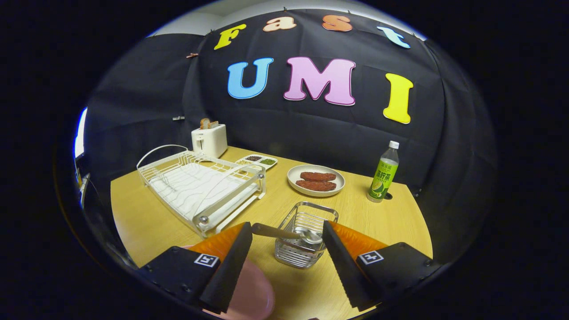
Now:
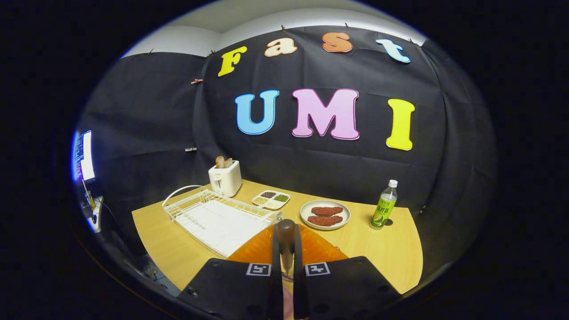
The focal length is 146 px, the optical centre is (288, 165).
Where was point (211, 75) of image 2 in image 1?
[207, 49]
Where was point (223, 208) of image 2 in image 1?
[202, 171]
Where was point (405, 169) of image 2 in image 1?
[403, 143]
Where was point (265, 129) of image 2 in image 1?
[256, 93]
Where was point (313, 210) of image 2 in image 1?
[302, 174]
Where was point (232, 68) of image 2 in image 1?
[229, 42]
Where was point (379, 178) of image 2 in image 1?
[375, 148]
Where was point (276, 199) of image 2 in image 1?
[261, 162]
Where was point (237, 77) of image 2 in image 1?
[232, 49]
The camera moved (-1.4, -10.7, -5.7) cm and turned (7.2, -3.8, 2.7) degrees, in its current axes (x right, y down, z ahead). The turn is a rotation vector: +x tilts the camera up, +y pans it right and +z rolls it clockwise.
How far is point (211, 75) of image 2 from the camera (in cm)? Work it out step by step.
In image 1: (207, 49)
Lens distortion: too large to triangulate
Estimated depth ≈ 85.1 cm
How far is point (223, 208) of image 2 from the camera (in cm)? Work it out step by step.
In image 1: (202, 171)
Lens distortion: too large to triangulate
Estimated depth ≈ 56.2 cm
